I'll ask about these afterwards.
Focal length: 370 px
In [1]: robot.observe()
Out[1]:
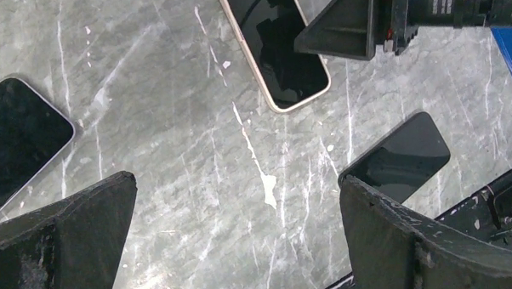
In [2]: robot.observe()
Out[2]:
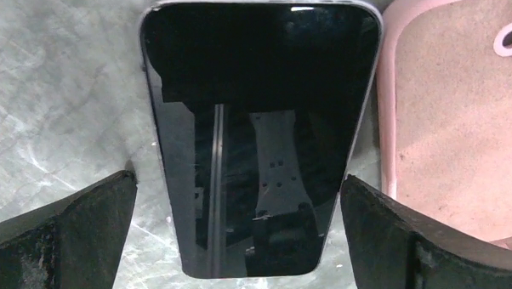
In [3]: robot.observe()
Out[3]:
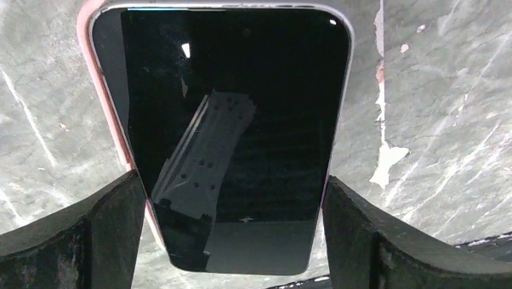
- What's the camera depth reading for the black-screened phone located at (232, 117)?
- 11.6 centimetres.
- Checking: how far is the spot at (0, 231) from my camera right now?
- 18.7 centimetres.
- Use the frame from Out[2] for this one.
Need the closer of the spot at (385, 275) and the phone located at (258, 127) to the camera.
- The spot at (385, 275).
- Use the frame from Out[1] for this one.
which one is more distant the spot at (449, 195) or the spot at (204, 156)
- The spot at (449, 195).
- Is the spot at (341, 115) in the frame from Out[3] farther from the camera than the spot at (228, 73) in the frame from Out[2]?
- Yes.
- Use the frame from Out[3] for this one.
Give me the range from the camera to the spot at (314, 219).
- 15.2 centimetres.
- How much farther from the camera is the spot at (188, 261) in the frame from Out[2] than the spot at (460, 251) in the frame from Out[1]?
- 10.1 centimetres.
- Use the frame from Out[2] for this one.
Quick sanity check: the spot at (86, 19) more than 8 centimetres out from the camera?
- Yes.
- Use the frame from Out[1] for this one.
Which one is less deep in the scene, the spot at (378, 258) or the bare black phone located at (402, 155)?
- The spot at (378, 258).
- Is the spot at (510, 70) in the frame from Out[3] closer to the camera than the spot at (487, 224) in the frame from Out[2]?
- Yes.
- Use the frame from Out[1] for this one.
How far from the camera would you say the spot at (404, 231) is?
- 8.9 centimetres.
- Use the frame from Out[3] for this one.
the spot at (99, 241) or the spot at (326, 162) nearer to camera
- The spot at (99, 241).
